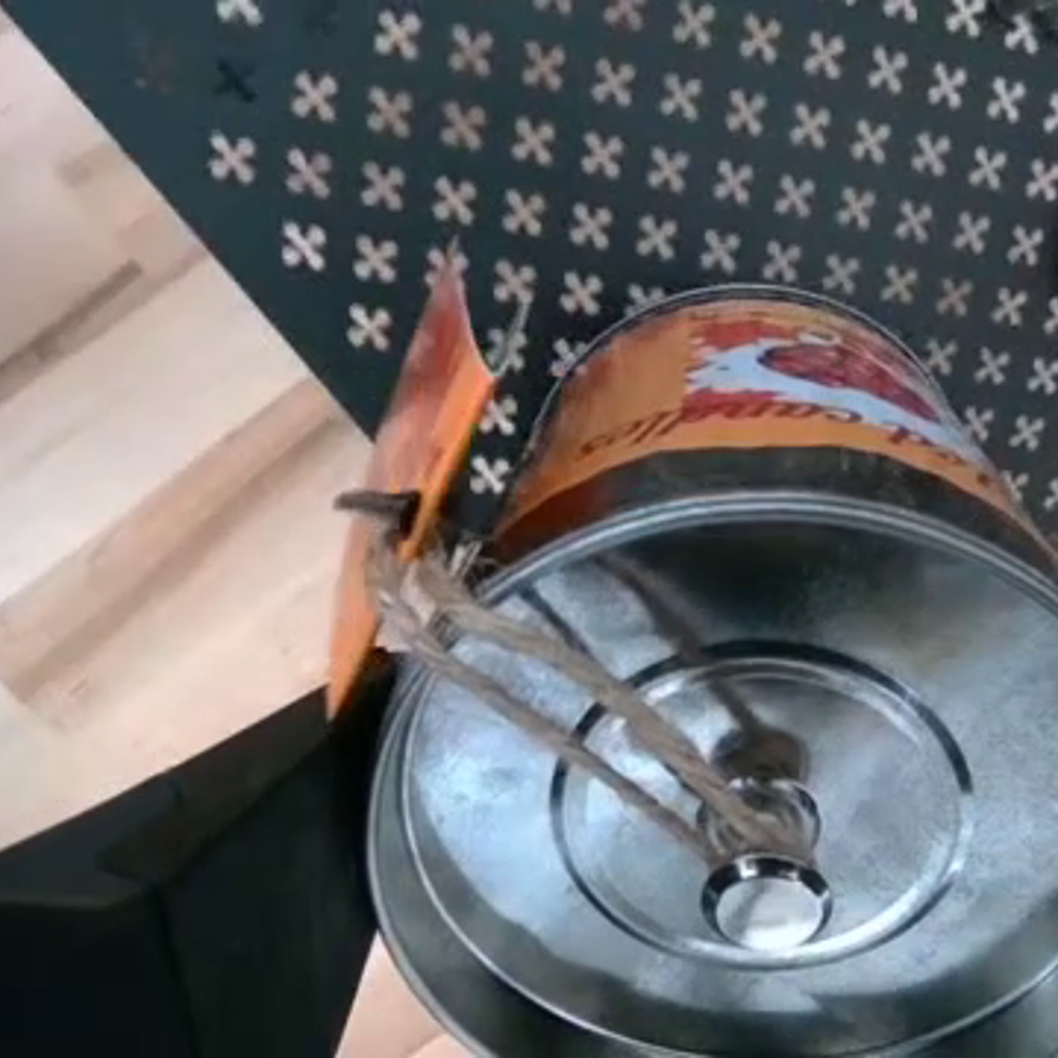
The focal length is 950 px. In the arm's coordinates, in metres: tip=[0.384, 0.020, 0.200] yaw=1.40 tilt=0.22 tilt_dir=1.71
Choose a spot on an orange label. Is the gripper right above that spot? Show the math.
Orange label: pixel (747, 371)
Spot straight below the gripper: (754, 704)
Gap right in the image ≈ 0.001 m
Gap up in the image ≈ 0.037 m
Image right, in the arm's axes = (cos(yaw), sin(yaw)) = (cos(1.40), sin(1.40)) = (0.170, 0.985)
Image up, in the arm's axes = (-sin(yaw), cos(yaw)) = (-0.985, 0.170)
Move = gap right × image right + gap up × image up = 0.001 × (0.170, 0.985) + 0.037 × (-0.985, 0.170) = (-0.036, 0.007) m
Target = tip + move = (0.384, 0.020) + (-0.036, 0.007) = (0.348, 0.027) m
Distance to move = √((-0.036)² + 0.007²) = 0.037 m
Lined up (within 0.02 m)? 0.037 ≥ 0.02, so no
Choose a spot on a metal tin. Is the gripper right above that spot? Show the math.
Metal tin: pixel (765, 539)
Spot straight below the gripper: (754, 704)
Gap right in the image ≈ -0.007 m
Gap up in the image ≈ 0.026 m
Image right, in the arm's axes = (cos(yaw), sin(yaw)) = (cos(1.40), sin(1.40)) = (0.170, 0.985)
Image up, in the arm's axes = (-sin(yaw), cos(yaw)) = (-0.985, 0.170)
Move = gap right × image right + gap up × image up = -0.007 × (0.170, 0.985) + 0.026 × (-0.985, 0.170) = (-0.027, -0.002) m
Target = tip + move = (0.384, 0.020) + (-0.027, -0.002) = (0.357, 0.018) m
Distance to move = √((-0.027)² + (-0.002)²) = 0.027 m
Lined up (within 0.02 m)? 0.027 ≥ 0.02, so no
